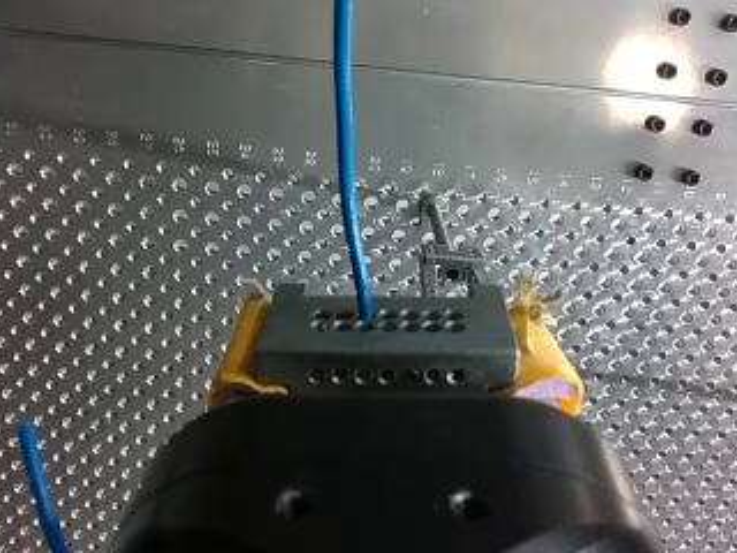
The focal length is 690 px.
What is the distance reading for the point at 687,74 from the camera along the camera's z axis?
0.429 meters

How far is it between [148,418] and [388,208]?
24.1 cm

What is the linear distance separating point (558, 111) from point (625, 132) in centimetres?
4.5

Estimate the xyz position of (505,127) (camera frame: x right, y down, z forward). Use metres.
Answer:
(0.088, -0.095, 0.444)

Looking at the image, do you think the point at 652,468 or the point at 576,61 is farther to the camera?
the point at 652,468

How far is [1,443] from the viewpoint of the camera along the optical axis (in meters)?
0.536

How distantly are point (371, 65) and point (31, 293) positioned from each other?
28.3 cm

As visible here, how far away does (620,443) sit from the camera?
522mm

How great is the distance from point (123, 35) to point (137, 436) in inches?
11.28

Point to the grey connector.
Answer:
(383, 342)

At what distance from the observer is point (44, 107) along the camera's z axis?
0.447m

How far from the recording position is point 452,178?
1.496 ft

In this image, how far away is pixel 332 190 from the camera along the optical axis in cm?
46.2

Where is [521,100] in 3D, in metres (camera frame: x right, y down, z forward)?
(0.097, -0.111, 0.438)

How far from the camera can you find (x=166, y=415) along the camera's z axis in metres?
0.524

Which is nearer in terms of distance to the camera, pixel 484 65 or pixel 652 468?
pixel 484 65

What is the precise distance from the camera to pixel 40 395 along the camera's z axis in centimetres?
52.3
